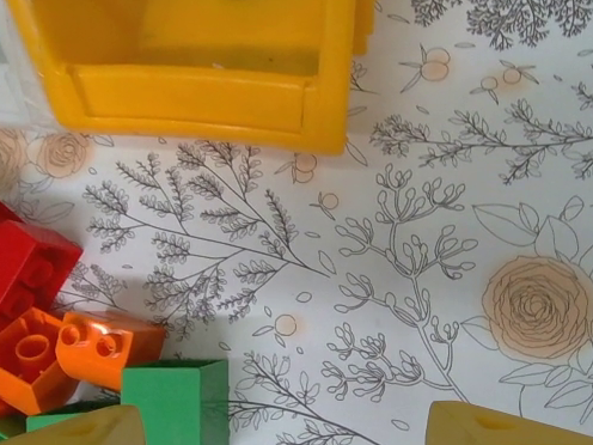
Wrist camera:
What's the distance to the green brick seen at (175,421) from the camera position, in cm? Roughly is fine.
16 centimetres

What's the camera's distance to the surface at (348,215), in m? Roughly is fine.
0.20 metres

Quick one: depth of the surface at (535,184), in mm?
186 millimetres

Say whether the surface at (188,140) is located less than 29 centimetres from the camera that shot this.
yes

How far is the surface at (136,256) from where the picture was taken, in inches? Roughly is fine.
8 inches

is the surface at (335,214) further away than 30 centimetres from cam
no

